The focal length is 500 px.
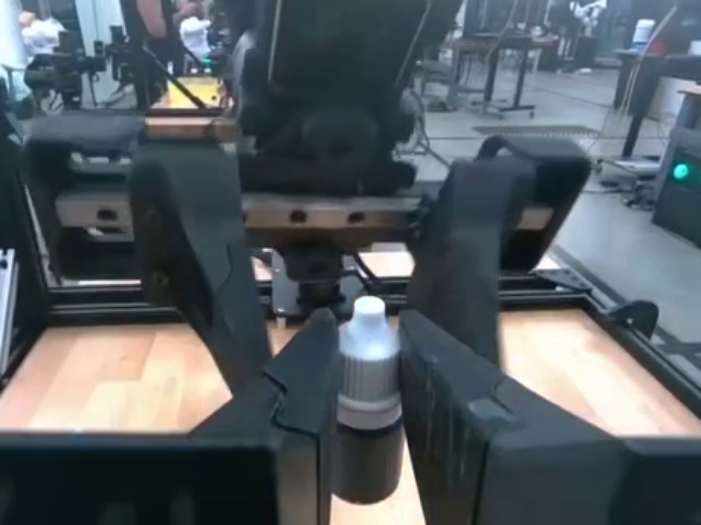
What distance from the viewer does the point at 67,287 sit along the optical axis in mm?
639

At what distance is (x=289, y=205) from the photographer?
16.9 cm

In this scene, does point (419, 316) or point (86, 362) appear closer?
point (419, 316)

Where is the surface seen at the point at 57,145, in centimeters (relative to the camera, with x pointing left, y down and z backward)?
(8.3, -3.3, -13.5)

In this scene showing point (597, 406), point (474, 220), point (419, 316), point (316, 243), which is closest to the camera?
point (419, 316)

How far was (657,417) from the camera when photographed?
20.56 inches

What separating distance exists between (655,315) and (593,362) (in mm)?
130

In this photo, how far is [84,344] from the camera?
22.68 inches

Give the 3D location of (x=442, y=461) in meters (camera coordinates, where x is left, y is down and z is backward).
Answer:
(-0.014, 0.030, -0.077)

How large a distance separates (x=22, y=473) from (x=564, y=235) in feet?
10.968

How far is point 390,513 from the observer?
1.321 feet

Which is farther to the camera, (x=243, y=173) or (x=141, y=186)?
(x=243, y=173)

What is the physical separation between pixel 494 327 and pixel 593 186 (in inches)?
166.99

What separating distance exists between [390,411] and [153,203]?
87mm

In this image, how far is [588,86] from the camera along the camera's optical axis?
5.112m

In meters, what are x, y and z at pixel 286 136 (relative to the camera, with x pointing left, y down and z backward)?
(0.021, -0.042, -0.164)

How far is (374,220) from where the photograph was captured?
18.0 centimetres

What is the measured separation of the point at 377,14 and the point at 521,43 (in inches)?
228.58

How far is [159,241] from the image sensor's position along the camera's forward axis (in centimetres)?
14.5

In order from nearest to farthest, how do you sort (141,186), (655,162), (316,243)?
1. (141,186)
2. (316,243)
3. (655,162)

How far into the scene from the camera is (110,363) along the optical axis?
0.547 metres

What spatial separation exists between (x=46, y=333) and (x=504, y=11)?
565.3 cm

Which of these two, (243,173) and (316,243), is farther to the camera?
(316,243)
